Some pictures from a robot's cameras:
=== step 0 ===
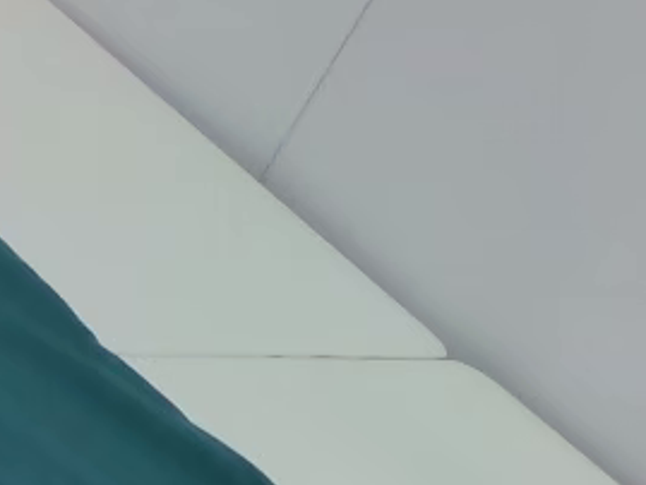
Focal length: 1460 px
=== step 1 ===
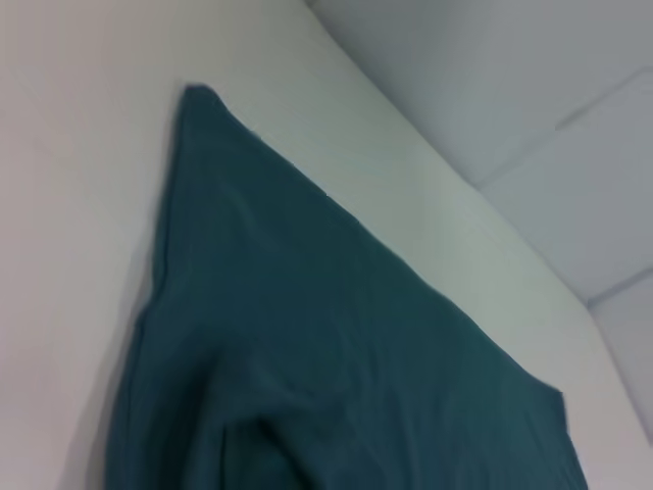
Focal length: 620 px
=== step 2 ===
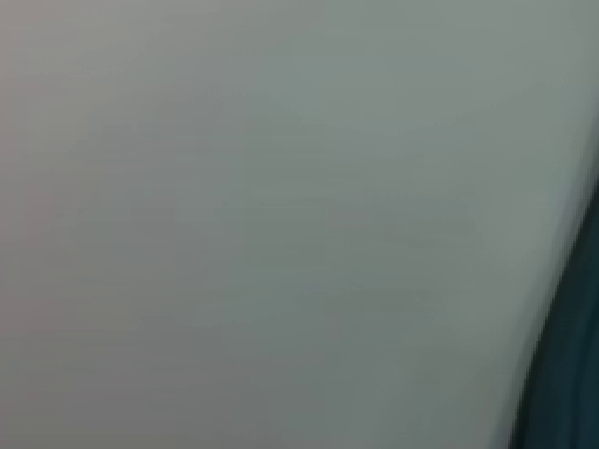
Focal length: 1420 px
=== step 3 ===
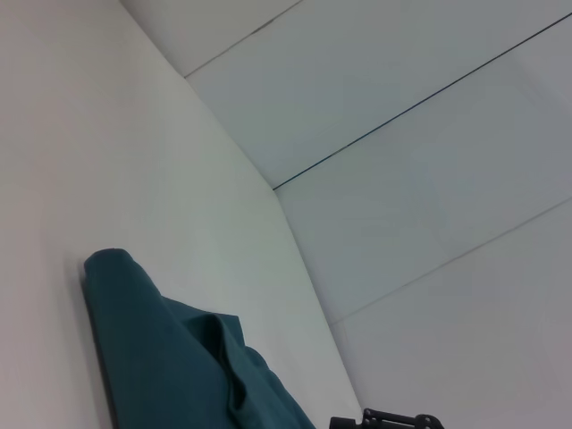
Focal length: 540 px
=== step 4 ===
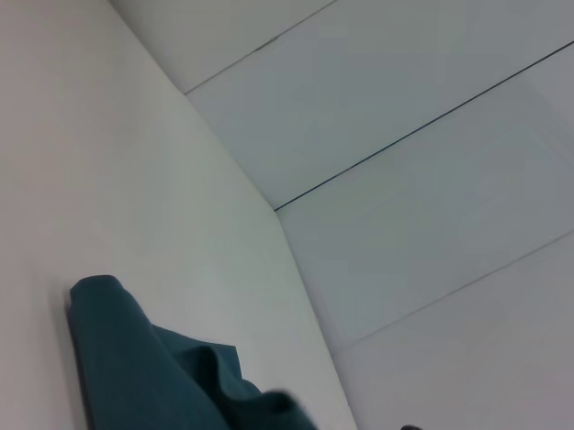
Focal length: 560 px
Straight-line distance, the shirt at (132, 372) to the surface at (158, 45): 28.2 inches.
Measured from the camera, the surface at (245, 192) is 41.9 inches away.
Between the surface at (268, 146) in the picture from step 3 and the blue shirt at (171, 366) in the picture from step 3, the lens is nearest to the blue shirt at (171, 366) in the picture from step 3.
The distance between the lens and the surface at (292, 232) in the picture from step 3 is 47.5 inches.
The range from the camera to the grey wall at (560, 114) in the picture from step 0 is 36.0 inches.
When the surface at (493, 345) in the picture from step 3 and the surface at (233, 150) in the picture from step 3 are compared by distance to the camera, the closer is the surface at (493, 345) in the picture from step 3.
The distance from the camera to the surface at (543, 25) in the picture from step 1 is 32.3 inches.
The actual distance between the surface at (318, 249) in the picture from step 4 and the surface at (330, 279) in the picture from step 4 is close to 3.1 inches.
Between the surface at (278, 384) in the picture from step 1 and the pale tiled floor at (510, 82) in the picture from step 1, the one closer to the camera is the surface at (278, 384) in the picture from step 1.
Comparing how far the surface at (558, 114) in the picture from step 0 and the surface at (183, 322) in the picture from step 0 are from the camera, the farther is the surface at (558, 114) in the picture from step 0.
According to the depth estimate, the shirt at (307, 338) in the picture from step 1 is 15.0 inches from the camera.
